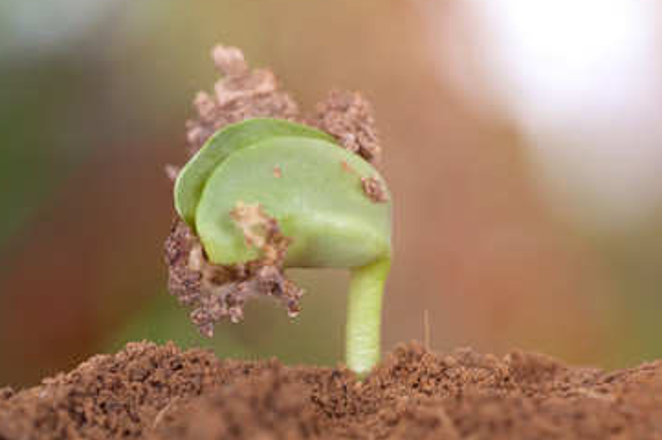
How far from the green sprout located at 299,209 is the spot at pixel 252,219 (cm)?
Straight-line distance, the spot at pixel 252,219 to the green sprout located at 299,209: 0.4cm.

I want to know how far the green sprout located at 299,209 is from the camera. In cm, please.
The depth of the green sprout located at 299,209 is 11.2cm.

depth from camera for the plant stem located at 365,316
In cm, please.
The plant stem located at 365,316 sits 12.2cm from the camera.

